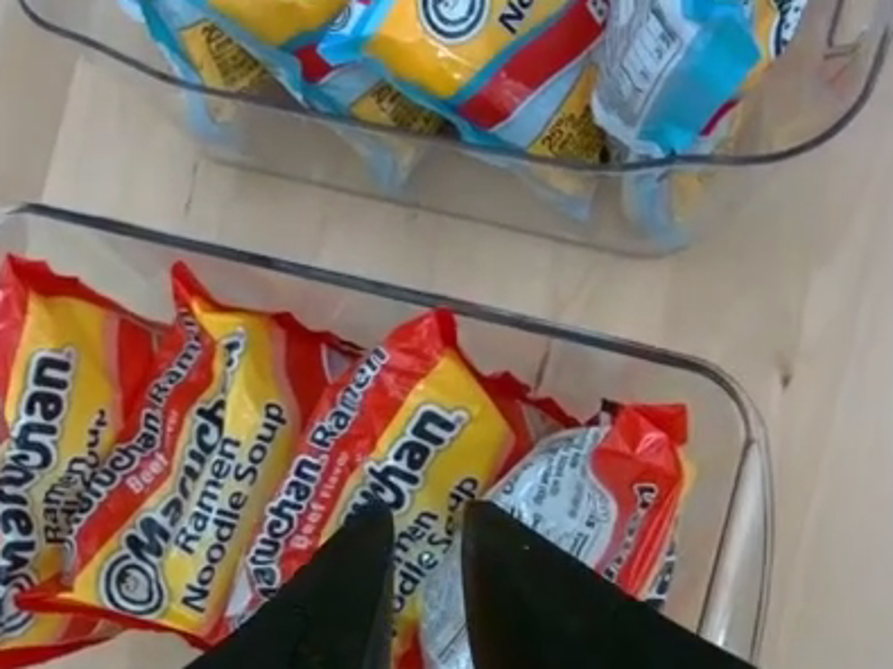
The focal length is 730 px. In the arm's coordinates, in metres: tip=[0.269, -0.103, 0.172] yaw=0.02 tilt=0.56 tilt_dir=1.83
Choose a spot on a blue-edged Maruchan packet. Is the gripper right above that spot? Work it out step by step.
Blue-edged Maruchan packet: at (480, 50)
Spot straight below the gripper: (444, 535)
Error right in the picture ~ 0.015 m
Error up in the picture ~ 0.156 m
Picture right, in the arm's axes = (cos(yaw), sin(yaw)) = (cos(0.02), sin(0.02)) = (1.000, 0.020)
Picture up, in the arm's axes = (-sin(yaw), cos(yaw)) = (-0.020, 1.000)
Move = error right * picture right + error up * picture up = 0.015 * (1.000, 0.020) + 0.156 * (-0.020, 1.000) = (0.012, 0.156) m
Goal = tip + move = (0.269, -0.103) + (0.012, 0.156) = (0.281, 0.053) m
Distance to move = sqrt(0.012**2 + 0.156**2) = 0.156 m
Lined up (within 0.02 m)? 0.156 >= 0.02, so no
